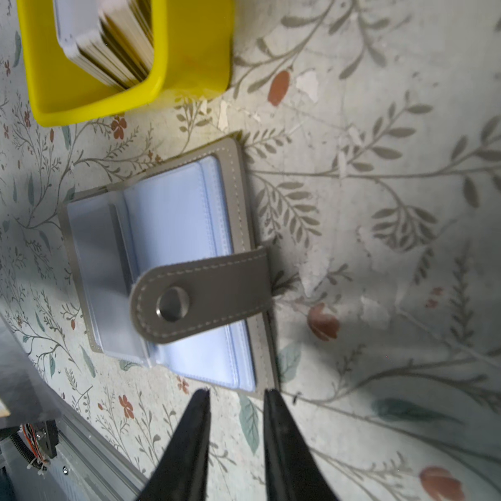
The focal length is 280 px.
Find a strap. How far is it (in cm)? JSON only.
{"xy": [219, 287], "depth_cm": 8.9}
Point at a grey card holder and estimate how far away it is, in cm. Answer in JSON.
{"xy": [191, 218], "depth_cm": 12.4}
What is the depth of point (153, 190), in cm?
13.5
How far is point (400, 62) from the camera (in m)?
0.077
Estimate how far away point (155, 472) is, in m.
0.061
